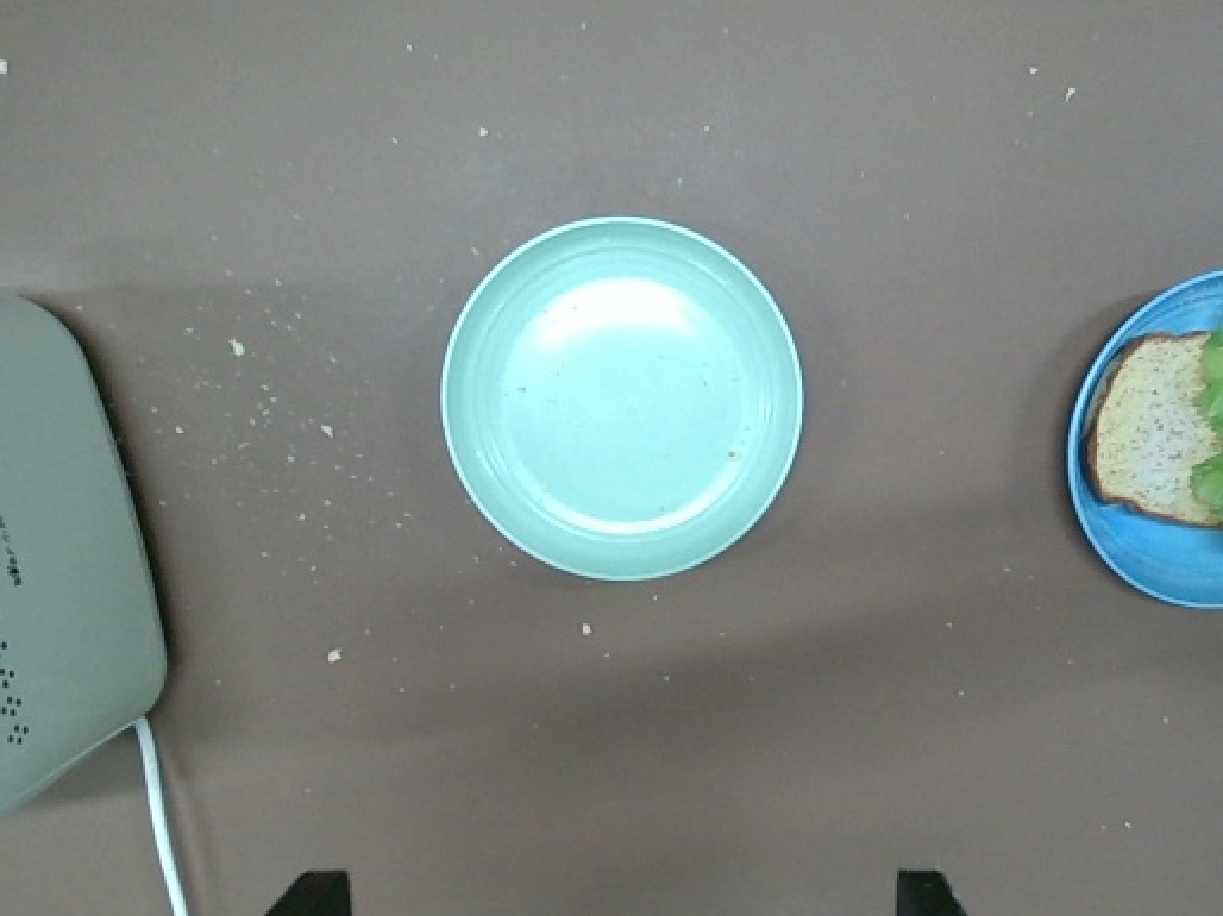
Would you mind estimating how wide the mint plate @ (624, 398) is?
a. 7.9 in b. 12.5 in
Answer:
a
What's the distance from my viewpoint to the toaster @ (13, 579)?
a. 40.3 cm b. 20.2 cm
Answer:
a
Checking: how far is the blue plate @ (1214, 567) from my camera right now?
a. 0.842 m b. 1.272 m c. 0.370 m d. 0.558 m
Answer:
d
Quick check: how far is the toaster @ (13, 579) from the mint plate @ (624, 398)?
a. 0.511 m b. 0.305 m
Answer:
b
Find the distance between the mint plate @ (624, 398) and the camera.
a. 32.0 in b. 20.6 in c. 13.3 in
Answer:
b
